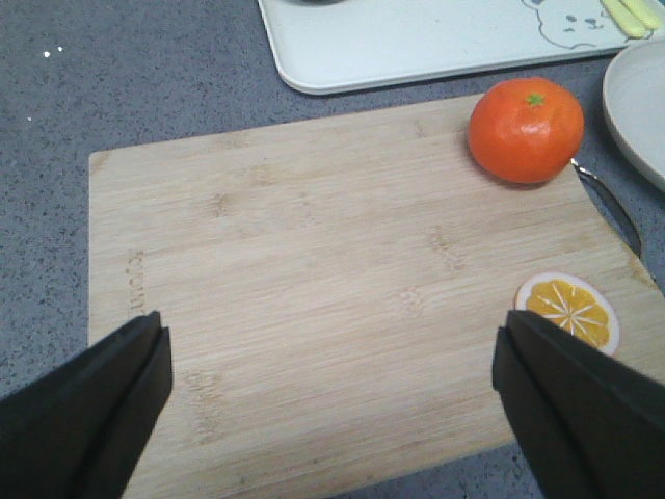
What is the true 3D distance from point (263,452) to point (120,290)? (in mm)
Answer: 123 mm
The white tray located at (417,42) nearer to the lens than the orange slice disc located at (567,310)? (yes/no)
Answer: no
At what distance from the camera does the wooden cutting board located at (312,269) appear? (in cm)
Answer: 31.0 cm
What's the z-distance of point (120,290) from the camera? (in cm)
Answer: 29.3 cm
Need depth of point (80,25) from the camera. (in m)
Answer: 0.449 m
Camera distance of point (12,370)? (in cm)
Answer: 28.1 cm
